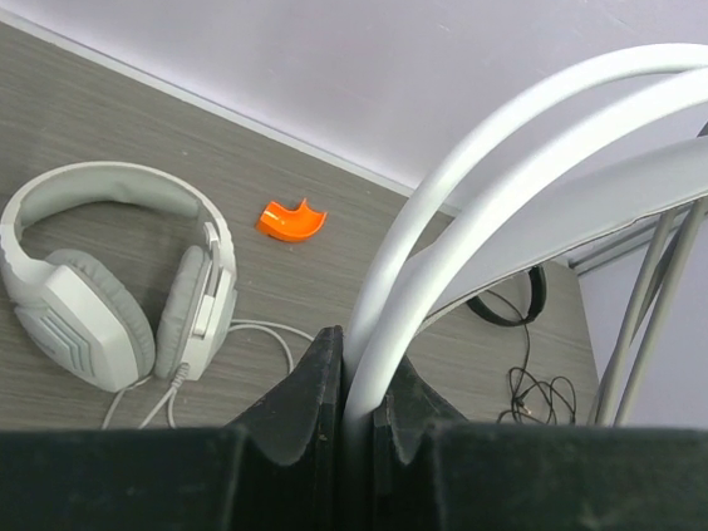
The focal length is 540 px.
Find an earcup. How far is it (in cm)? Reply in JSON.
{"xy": [103, 283], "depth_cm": 38.4}
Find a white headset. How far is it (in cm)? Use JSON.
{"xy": [80, 314], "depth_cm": 36.8}
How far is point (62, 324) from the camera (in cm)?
37.1
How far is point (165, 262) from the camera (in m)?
0.522
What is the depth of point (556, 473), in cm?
3.2
